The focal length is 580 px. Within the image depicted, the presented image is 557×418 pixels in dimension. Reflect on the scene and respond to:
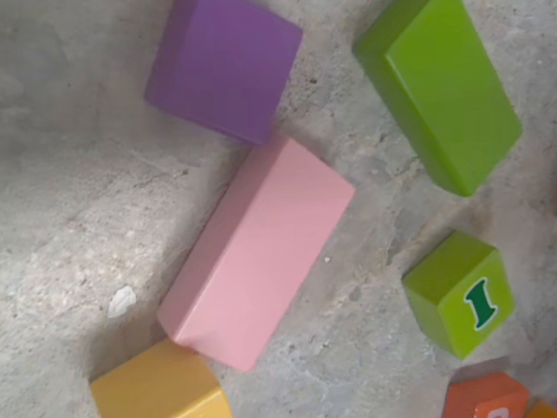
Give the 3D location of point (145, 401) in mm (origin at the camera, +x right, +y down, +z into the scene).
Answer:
(-34, 45, 146)

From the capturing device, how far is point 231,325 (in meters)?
0.159

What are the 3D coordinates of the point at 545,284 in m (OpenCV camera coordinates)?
(0.110, 0.029, 0.249)

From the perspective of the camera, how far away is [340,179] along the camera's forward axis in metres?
0.161

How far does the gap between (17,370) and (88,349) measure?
18 mm

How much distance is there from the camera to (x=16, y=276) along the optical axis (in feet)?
0.460

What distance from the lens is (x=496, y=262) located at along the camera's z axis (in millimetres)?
199

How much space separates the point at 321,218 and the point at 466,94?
5.7 cm

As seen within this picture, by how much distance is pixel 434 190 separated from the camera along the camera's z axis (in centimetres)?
20.2

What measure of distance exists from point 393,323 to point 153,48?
4.94 inches

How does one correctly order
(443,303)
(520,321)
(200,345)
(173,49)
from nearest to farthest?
(173,49), (200,345), (443,303), (520,321)

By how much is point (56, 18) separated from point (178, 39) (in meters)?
0.027

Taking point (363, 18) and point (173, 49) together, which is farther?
point (363, 18)

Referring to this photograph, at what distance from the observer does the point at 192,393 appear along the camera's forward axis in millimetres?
145

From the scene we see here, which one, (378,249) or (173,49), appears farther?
(378,249)

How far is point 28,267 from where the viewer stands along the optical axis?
14.1 centimetres

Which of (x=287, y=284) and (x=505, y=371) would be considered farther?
(x=505, y=371)

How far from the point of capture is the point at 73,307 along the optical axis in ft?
0.492

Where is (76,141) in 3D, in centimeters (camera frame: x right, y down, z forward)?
(-4.9, -1.5, 13.7)

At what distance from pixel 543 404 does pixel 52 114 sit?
243mm

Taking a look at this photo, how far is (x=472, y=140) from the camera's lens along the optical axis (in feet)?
0.598

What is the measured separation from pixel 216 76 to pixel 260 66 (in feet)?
0.037

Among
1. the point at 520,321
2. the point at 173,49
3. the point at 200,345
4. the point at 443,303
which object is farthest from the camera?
the point at 520,321
